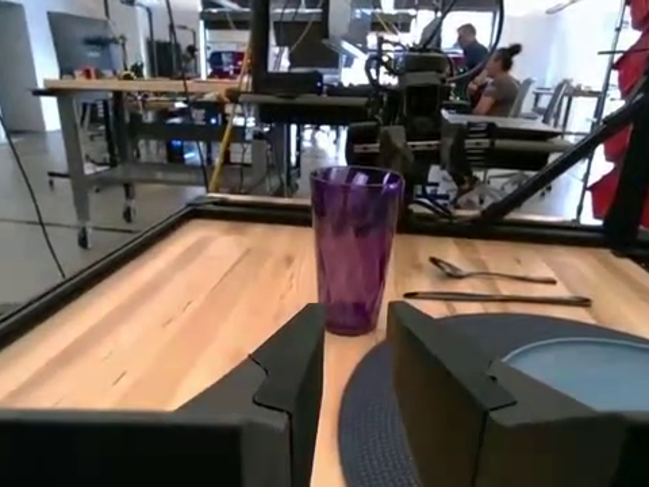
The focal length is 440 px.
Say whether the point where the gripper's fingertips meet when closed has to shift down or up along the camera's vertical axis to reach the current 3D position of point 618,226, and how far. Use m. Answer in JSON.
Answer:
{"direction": "up", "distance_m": 0.048}

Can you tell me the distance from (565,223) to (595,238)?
5.9 cm

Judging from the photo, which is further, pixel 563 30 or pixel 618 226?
pixel 563 30

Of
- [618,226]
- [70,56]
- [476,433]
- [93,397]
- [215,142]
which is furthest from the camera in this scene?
[70,56]

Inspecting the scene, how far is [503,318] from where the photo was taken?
48.8 cm

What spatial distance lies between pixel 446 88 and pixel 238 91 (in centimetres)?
70.5

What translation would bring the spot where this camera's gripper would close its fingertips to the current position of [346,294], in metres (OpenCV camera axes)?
(0.013, 0.029, 0.320)

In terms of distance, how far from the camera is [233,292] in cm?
52.3

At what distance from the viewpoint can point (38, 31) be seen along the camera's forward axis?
16.897 feet

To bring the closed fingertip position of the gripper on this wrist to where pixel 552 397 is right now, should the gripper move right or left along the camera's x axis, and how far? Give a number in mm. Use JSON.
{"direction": "right", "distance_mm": 23}

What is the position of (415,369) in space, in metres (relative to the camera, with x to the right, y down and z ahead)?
(0.018, 0.025, 0.086)

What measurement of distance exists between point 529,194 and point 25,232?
10.811 feet

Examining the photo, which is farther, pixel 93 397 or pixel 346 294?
pixel 346 294

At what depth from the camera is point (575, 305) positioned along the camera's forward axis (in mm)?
528

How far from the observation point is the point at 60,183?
13.452 feet

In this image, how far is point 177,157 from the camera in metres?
3.628

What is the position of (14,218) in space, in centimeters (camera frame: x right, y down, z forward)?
(-227.5, -18.3, 315.7)

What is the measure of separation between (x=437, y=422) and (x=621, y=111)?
791mm

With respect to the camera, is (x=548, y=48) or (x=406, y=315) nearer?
(x=406, y=315)

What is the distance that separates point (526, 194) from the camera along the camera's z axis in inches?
28.13

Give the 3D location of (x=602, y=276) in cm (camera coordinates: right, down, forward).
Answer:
(38.9, 4.6, 61.2)

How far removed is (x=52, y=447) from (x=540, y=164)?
3.584ft

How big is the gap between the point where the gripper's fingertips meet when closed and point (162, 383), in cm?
30.7

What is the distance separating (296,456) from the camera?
63 millimetres

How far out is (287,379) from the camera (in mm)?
66

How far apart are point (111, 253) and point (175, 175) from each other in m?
2.714

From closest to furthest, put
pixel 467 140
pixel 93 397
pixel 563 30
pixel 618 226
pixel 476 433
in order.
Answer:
pixel 476 433, pixel 93 397, pixel 467 140, pixel 618 226, pixel 563 30
